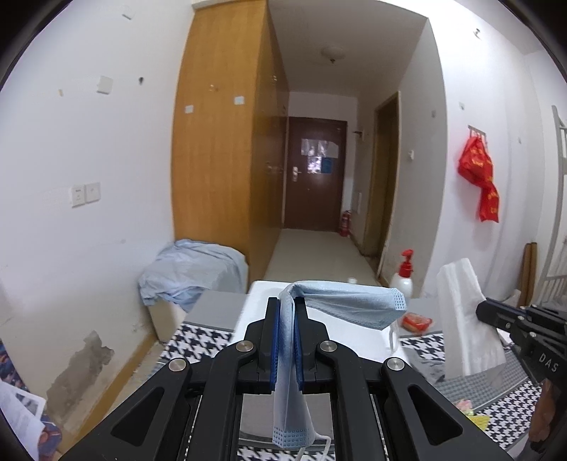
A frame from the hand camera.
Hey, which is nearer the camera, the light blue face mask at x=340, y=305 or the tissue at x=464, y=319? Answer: The light blue face mask
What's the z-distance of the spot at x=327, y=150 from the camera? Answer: About 350.5 centimeters
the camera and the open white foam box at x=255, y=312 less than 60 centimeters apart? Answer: Yes
